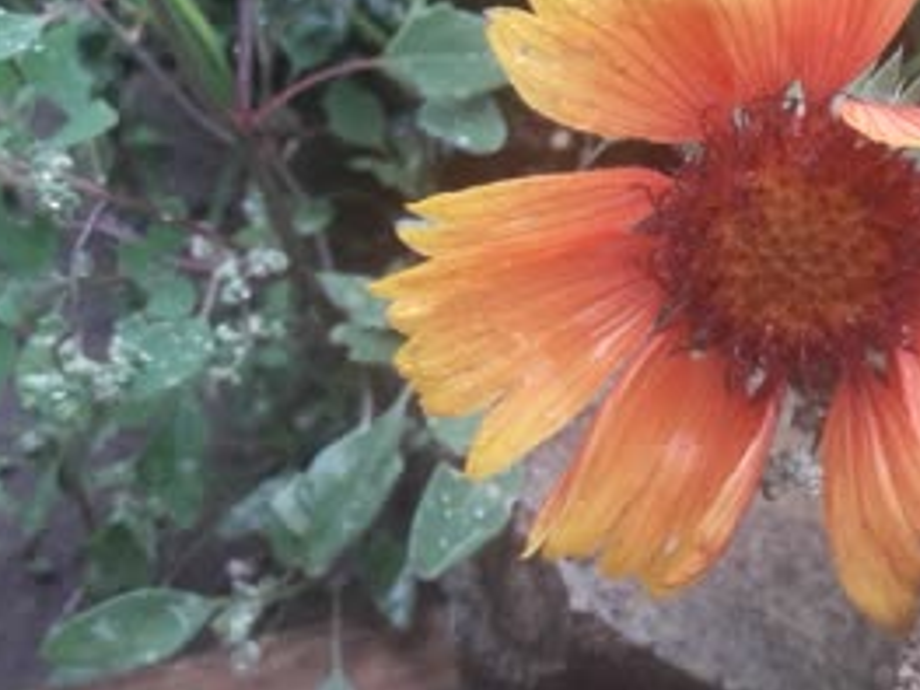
1. Say the depth of the point at [641, 208]. [inches] A rough figure will do.
12 inches
2. Report the depth value at the plant stem near [313, 82]. [inches] A rough figure will do.
13 inches
3. How far is the orange flower near [802, 250] from me, looking through this camera in inches? A rough figure will do.
11 inches
4. How far does the camera sit from the point at [575, 355] in inches? A rough figure will do.
12 inches
